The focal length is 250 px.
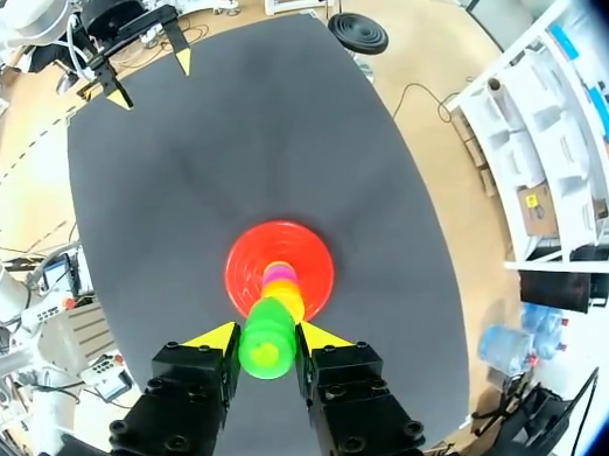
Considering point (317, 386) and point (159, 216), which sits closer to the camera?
point (317, 386)

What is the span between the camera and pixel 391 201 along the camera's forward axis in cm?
41.4

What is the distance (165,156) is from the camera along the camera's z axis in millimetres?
388

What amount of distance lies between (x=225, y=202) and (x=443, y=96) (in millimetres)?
1599

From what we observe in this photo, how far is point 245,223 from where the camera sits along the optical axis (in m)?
0.390

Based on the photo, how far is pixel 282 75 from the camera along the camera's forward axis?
422 millimetres

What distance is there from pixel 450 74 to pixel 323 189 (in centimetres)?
172.4

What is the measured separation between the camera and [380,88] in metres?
1.244

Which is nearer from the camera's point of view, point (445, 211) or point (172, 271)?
point (172, 271)

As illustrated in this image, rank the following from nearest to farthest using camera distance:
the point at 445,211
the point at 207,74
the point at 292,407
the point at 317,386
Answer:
1. the point at 317,386
2. the point at 292,407
3. the point at 207,74
4. the point at 445,211

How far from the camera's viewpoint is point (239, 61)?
16.54 inches

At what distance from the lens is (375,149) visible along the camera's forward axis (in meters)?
0.420

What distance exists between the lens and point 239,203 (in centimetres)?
39.2

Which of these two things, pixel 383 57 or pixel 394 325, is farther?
pixel 383 57

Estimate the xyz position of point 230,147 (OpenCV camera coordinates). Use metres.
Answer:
(-0.126, -0.141, 0.400)

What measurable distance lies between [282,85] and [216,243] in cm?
32.1

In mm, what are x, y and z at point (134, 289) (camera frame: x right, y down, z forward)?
(-305, 112, 360)

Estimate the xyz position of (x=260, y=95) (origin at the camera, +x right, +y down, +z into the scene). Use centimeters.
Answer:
(-7.6, -25.3, 41.4)

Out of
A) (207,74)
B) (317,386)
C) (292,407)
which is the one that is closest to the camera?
(317,386)

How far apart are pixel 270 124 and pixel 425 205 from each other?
0.317 m

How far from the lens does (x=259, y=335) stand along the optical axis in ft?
0.307

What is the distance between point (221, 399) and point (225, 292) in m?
0.327

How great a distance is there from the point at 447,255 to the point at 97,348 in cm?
87.5
